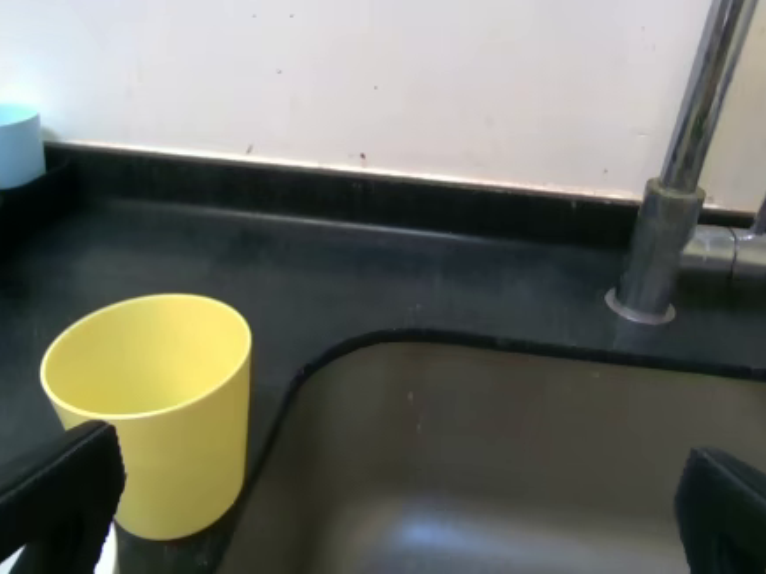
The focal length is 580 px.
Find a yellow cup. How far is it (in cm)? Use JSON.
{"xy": [146, 365], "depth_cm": 26.6}
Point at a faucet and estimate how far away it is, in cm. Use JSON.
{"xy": [673, 243], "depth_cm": 38.1}
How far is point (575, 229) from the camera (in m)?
0.497
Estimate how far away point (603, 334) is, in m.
0.390
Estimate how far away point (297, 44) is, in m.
0.475
